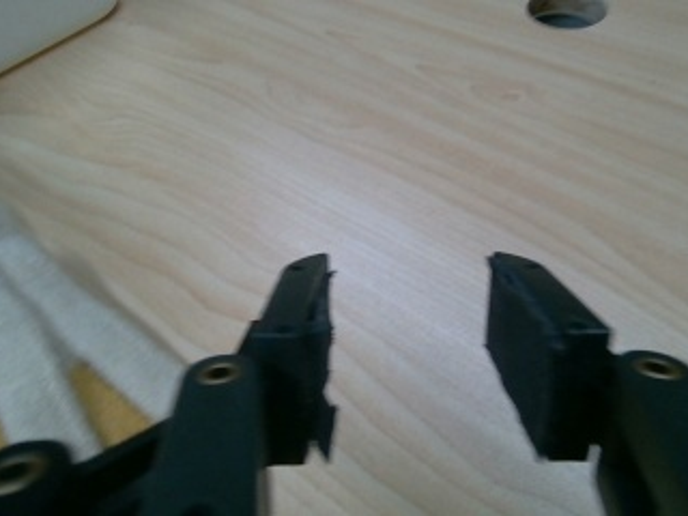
Q1. Less than 27 in from the camera: is that where the surface at 452,50 is? Reply YES or NO.
A1. YES

Q2. Compute the norm of the vector from the surface at 205,194 to the surface at 50,342.
A2. 3.9 in

Q3. Seen from the camera, which is farther off, the surface at 205,194 or the surface at 50,342?
A3. The surface at 205,194

Q4. What's the as-the-crow-flies distance from the surface at 155,323 to the surface at 452,50?
A4. 9.1 in

Q5. Could you estimate how far the surface at 381,394 is from the camera?
A5. 6.8 in

